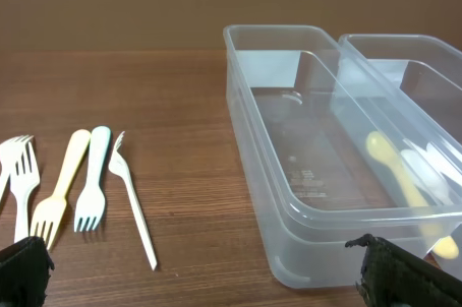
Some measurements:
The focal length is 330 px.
From the wrist camera view, how far is the white plastic fork at pixel <90, 206> from the fingertips?

approximately 9.1 in

Is the fingertip distance to the container at pixel <325, 128> shorter than 8 in?

no

Exercise: find the lateral displacement from the fingertips to the yellow spoon.

right 6.9 in

depth of the yellow spoon

approximately 13.0 in

